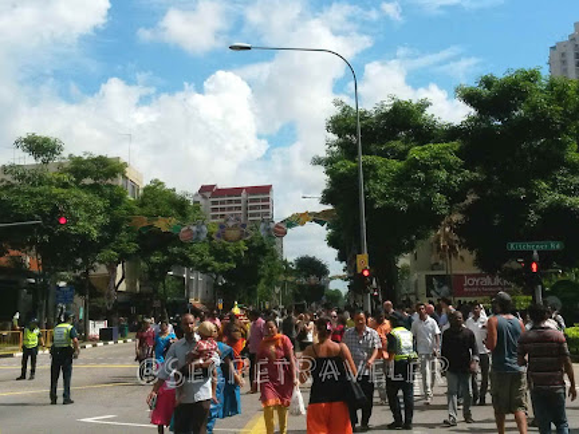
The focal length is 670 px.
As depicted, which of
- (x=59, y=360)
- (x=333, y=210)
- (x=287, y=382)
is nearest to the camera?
(x=287, y=382)

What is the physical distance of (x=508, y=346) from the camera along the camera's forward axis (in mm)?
7819

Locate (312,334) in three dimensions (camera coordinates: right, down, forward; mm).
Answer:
(396, 1973, 11276)

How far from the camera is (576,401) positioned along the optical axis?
435 inches

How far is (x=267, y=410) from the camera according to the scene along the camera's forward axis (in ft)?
26.6

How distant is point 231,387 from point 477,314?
541 cm

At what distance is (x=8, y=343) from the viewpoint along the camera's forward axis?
30898mm

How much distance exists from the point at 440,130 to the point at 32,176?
21567 millimetres

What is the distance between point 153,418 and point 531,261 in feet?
43.3

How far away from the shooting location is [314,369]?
6.95 m

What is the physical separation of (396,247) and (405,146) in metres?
4.57

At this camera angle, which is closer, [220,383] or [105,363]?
[220,383]

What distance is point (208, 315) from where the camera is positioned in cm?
1538

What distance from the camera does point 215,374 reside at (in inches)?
280

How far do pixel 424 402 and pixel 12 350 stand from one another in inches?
965

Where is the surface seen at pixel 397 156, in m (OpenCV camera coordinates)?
(4.85, -2.74, 30.05)

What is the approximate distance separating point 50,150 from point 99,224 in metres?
5.25

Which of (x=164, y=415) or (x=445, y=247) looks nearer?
(x=164, y=415)

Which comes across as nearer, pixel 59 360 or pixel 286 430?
pixel 286 430

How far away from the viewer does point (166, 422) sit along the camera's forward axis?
7.47m

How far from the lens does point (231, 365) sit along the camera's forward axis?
793cm

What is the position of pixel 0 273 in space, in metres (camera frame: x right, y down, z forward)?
(-16.39, 3.23, 38.33)

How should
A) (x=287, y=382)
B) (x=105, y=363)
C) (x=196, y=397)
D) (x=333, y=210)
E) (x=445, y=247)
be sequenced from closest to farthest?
(x=196, y=397)
(x=287, y=382)
(x=105, y=363)
(x=333, y=210)
(x=445, y=247)
